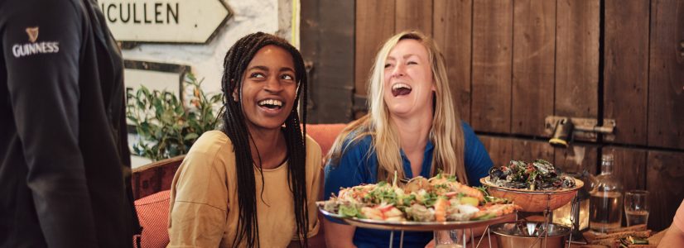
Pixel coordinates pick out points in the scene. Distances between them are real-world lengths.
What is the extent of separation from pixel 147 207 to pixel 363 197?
104 centimetres

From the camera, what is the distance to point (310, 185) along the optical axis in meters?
2.71

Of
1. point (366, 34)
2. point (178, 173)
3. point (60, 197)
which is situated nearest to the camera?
point (60, 197)

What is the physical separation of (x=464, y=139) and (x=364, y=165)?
43cm

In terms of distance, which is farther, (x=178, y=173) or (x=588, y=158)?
(x=588, y=158)

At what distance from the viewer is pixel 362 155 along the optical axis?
2910 mm

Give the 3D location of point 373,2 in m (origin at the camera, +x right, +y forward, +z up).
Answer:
(0.17, 4.34, 0.68)

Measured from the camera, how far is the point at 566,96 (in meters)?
3.71

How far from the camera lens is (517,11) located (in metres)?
3.83

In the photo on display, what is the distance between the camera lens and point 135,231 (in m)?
2.02

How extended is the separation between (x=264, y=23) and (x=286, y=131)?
208cm

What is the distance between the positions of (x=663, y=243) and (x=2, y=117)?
6.35 feet

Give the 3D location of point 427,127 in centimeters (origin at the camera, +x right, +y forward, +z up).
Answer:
(33, 304, -1)

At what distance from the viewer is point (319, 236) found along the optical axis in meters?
3.15

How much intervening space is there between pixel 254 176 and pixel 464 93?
1.84 metres

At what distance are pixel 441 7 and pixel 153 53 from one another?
85.8 inches

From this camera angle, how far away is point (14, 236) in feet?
5.07

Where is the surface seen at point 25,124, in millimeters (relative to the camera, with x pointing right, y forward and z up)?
(-609, 1499, -1)

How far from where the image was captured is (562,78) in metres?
3.71

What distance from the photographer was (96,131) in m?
1.64

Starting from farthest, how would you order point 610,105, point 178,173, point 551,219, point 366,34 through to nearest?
point 366,34
point 610,105
point 551,219
point 178,173

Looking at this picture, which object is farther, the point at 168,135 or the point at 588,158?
the point at 168,135

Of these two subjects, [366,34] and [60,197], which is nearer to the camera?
[60,197]
